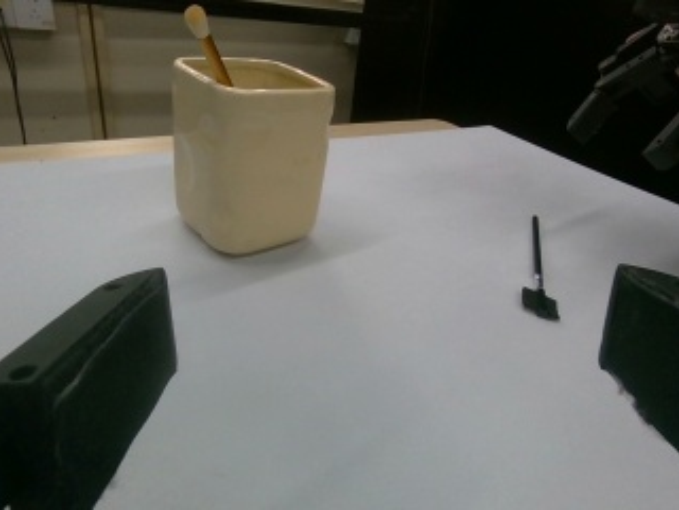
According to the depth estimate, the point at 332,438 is 202mm from the camera.
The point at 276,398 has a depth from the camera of 216mm.
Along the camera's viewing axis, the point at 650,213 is 494mm out.
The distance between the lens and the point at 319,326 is 264mm.
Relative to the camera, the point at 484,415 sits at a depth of 226mm.
